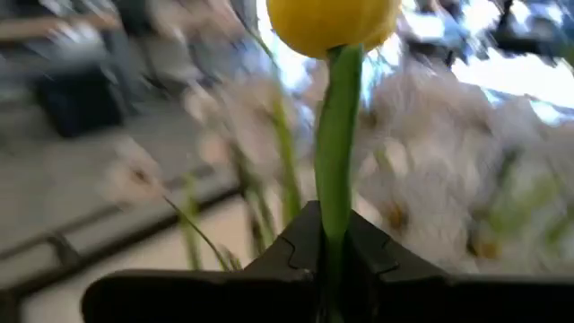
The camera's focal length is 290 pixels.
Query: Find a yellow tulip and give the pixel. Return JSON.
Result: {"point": [331, 21]}
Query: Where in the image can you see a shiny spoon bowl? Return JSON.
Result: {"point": null}
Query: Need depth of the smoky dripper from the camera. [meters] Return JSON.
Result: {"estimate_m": null}
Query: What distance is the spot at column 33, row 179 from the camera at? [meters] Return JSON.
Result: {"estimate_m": 1.86}
